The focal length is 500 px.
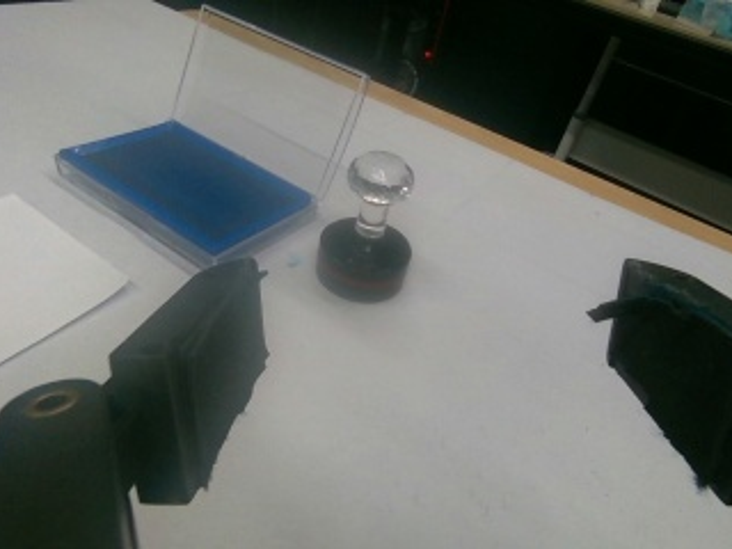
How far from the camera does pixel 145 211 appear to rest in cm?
28.6

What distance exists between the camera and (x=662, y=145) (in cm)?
150.7

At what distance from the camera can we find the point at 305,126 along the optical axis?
1.101 ft

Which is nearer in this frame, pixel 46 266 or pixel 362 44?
pixel 46 266

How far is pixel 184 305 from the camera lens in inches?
3.15

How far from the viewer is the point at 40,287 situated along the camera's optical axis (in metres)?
0.247

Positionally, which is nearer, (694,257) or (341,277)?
(341,277)

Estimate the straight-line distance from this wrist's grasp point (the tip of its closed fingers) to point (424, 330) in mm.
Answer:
160

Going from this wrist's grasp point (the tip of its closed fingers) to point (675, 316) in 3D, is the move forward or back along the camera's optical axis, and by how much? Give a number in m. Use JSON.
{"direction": "back", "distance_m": 0.033}

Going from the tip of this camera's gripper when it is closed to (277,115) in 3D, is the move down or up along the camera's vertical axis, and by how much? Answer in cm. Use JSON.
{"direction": "up", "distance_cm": 11.4}

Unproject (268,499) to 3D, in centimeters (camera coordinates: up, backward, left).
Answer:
(-8.4, -18.6, 3.6)

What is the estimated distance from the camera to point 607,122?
1572 millimetres

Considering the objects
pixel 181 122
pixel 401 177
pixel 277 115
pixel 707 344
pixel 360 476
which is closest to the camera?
pixel 707 344

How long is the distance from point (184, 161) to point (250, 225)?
0.081 m

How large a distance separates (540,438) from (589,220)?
0.236 m

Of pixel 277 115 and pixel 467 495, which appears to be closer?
pixel 467 495

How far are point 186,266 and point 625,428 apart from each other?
0.243m

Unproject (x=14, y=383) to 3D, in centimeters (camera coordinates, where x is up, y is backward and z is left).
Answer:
(-4.3, -20.6, 13.9)

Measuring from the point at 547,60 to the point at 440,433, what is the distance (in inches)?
68.13

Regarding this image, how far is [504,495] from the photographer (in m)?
0.203

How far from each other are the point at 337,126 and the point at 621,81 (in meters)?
1.505

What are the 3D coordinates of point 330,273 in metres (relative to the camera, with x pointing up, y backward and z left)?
(0.001, -0.273, 0.019)

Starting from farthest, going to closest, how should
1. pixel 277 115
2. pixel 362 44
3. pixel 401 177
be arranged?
pixel 362 44 > pixel 277 115 > pixel 401 177

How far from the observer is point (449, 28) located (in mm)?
1937

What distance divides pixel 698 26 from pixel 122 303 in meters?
1.324

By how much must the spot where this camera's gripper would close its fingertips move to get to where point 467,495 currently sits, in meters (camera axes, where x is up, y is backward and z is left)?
(-0.084, -0.089, -0.026)

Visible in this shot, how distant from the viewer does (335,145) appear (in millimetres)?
329
